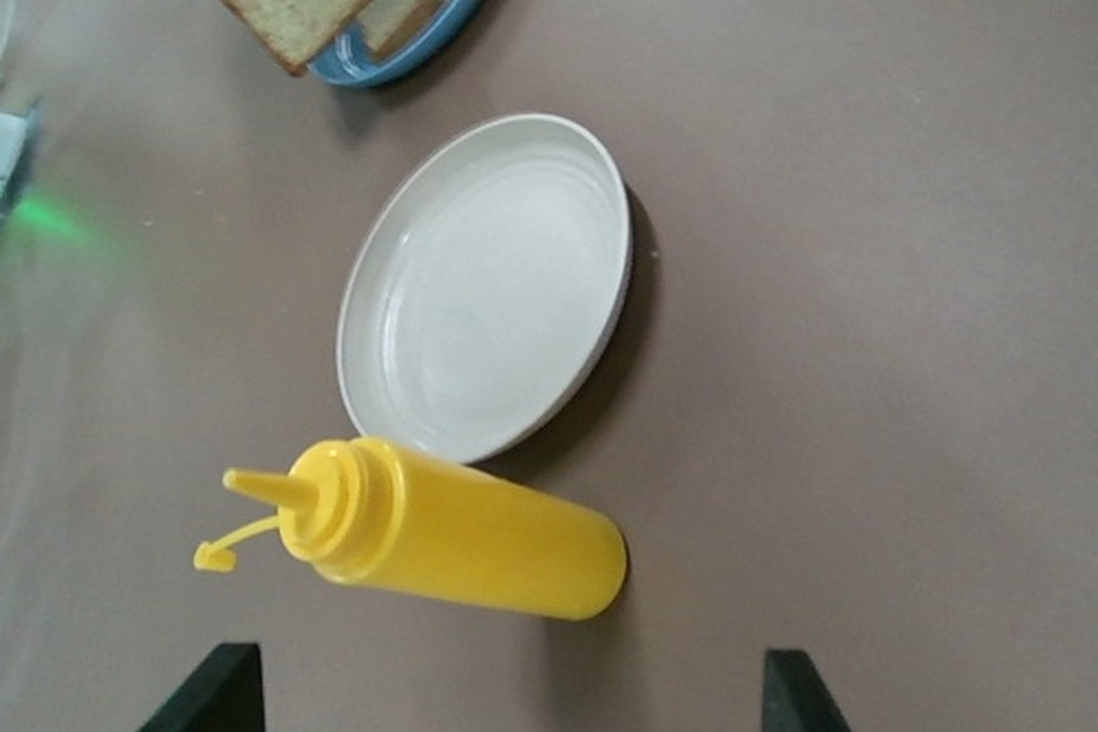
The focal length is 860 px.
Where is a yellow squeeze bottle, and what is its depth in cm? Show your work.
Position in the image: (378, 512)
Edges: (406, 592), (425, 455)
Apparent span = √((425 - 406)² + (592 - 455)²) = 138 px
True span ≈ 4.5 cm
Depth = focal length × true span / apparent span = 860 × 4.5 / 138 = 28.0 cm
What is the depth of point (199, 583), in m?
0.534
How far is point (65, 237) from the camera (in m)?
0.870
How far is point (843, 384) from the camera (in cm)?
33.3
